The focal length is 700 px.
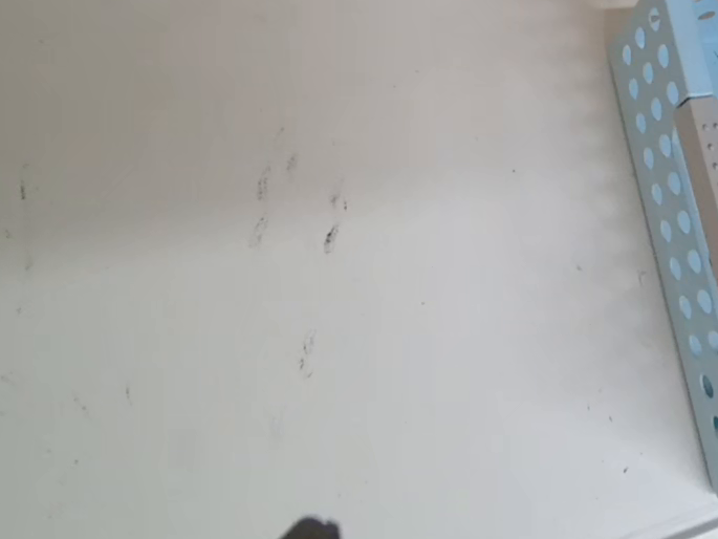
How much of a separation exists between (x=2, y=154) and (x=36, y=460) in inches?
3.70

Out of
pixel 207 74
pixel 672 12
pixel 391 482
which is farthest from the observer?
pixel 207 74

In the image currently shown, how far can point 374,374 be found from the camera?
0.910ft

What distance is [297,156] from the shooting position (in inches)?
11.38

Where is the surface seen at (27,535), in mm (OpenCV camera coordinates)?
(-90, 71, 268)

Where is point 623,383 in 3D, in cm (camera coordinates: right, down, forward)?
(10.6, 4.5, 27.9)

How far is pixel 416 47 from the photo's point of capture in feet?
0.978

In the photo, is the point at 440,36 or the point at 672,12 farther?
the point at 440,36

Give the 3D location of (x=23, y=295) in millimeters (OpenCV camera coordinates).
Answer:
(-100, 4, 279)

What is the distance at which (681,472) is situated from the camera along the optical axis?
0.897 ft

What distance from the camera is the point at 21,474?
0.271 meters

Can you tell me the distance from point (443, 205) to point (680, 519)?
0.151 metres

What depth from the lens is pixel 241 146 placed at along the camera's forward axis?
0.947 ft

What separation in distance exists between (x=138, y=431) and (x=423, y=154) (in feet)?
0.421

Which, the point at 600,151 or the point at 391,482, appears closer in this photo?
the point at 391,482

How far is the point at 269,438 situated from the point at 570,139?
15.6 cm

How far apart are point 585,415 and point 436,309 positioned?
0.071 meters

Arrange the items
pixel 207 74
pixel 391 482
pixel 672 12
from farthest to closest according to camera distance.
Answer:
pixel 207 74 → pixel 391 482 → pixel 672 12

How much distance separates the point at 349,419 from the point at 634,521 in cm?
11.5

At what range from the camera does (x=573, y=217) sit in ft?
0.947

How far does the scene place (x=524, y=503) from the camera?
0.891 feet

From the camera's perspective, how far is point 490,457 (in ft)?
0.897

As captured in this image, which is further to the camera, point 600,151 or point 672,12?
point 600,151
